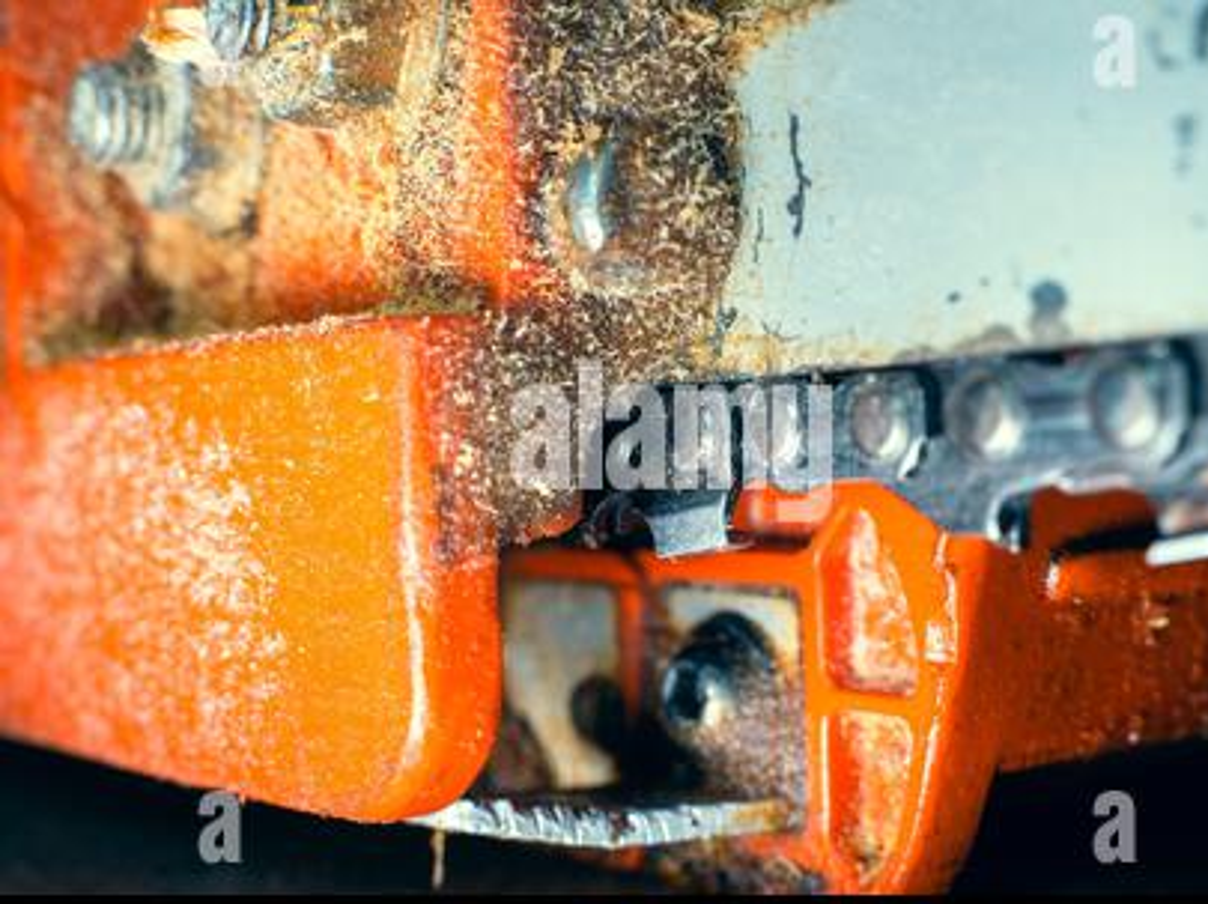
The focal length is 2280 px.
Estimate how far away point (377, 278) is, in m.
0.17
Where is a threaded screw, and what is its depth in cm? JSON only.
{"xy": [114, 114], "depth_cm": 18.7}
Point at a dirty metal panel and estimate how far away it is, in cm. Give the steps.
Pixel: (609, 821)
Opposite edges: (422, 821), (791, 821)
Size in the image = 791 - 422 = 369 px
Physical size ~ 2.7 cm
Distance = focal length * physical size / size in the image = 2280 * 2.7 / 369 = 16.7 cm
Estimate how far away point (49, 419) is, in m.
0.20
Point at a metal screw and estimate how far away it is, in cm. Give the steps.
Pixel: (714, 678)
Opposite edges: (675, 735), (750, 625)
Size in the image = sqrt((750 - 675)**2 + (735 - 625)**2) = 133 px
Physical size ~ 1.1 cm
Distance = focal length * physical size / size in the image = 2280 * 1.1 / 133 = 18.9 cm
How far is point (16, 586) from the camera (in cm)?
20.7
